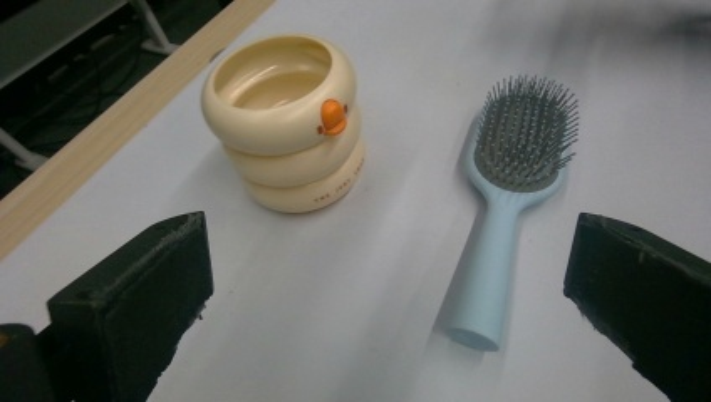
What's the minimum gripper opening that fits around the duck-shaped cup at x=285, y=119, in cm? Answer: roughly 9.6 centimeters
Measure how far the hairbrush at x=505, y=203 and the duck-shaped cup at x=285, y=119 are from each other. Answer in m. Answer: roughly 0.156 meters
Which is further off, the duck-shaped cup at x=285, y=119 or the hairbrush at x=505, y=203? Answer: the hairbrush
